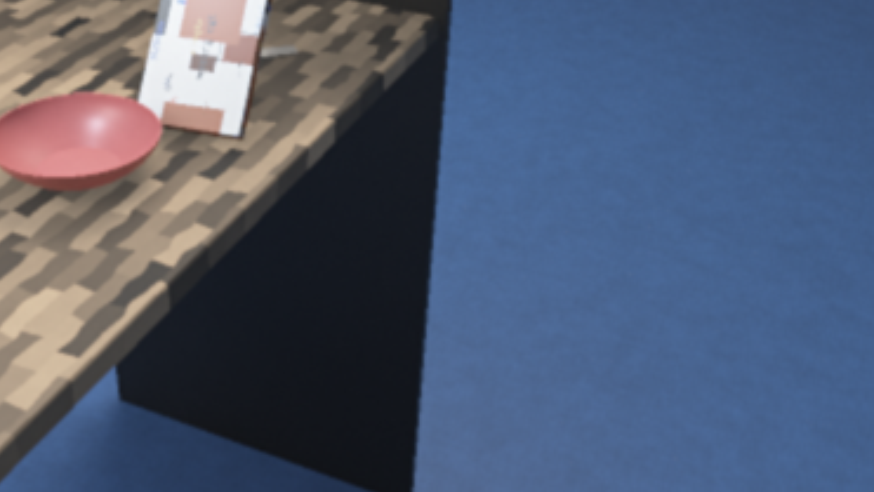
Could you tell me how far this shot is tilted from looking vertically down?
56 degrees
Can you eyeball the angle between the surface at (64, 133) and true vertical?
55 degrees
